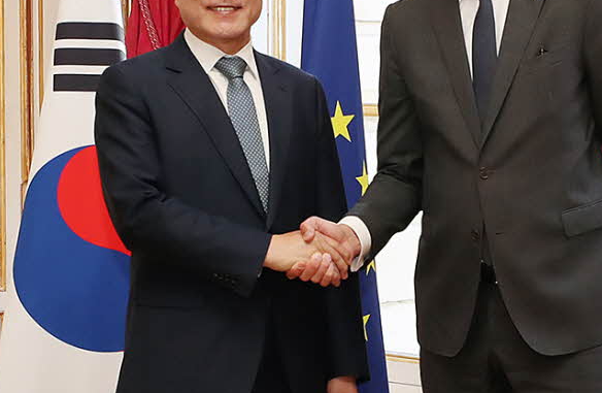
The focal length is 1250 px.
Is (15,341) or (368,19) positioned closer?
(15,341)

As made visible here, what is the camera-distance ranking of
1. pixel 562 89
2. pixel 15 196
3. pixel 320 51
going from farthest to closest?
pixel 15 196, pixel 320 51, pixel 562 89

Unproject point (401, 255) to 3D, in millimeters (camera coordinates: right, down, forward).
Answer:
(296, 173, 3686)

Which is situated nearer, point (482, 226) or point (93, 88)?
point (482, 226)

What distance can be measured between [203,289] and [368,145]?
1618mm

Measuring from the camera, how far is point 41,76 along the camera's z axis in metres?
3.63

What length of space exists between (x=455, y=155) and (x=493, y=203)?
0.37 feet

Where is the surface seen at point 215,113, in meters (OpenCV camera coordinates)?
(-0.15, -0.14, 2.17)

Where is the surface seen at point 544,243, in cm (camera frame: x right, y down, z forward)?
(40, 8, 204)

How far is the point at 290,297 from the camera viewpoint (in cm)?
221

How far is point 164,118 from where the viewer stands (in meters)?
2.16

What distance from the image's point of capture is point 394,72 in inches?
88.2

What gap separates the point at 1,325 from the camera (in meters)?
3.50

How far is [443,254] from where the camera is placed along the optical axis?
214 centimetres

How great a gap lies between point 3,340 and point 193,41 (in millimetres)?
1217

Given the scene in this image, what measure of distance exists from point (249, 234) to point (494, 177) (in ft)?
1.37

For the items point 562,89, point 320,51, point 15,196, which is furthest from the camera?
point 15,196

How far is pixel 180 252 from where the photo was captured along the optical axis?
2.08 m

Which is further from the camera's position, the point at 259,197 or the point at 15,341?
the point at 15,341

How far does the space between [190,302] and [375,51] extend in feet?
5.64

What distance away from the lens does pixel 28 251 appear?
309 centimetres

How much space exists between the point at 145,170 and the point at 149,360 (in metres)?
0.32

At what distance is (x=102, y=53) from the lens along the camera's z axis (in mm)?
3130
